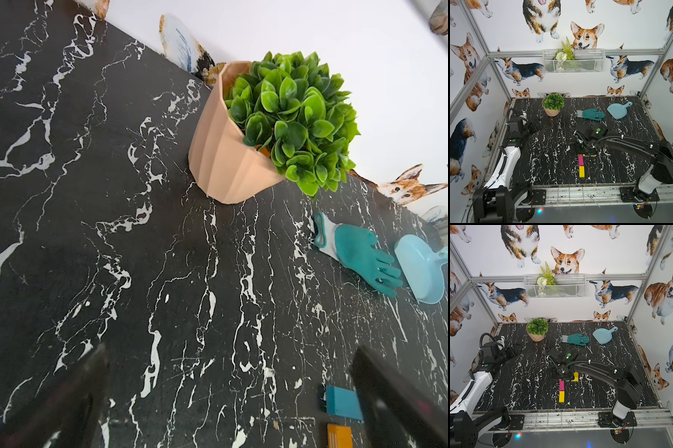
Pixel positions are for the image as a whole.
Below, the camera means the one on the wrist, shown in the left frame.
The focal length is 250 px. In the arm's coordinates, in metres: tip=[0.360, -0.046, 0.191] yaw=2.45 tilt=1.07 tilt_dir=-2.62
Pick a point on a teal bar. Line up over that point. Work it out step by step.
Teal bar: at (342, 402)
Going straight down, the gripper lands at: (128, 362)
Gap right in the image ≈ 0.266 m
Gap up in the image ≈ -0.043 m
Image right, in the arm's axes = (cos(yaw), sin(yaw)) = (cos(2.45), sin(2.45)) = (-0.770, 0.638)
Image up, in the arm's axes = (-sin(yaw), cos(yaw)) = (-0.638, -0.770)
Move = gap right · image right + gap up · image up = 0.266 · (-0.770, 0.638) + (-0.043) · (-0.638, -0.770) = (-0.177, 0.203) m
Goal = tip + move = (0.360, -0.046) + (-0.177, 0.203) = (0.183, 0.157) m
Length of the move = √((-0.177)² + 0.203²) = 0.269 m
Lined up before the move (within 0.02 m)? 0.269 ≥ 0.02, so no
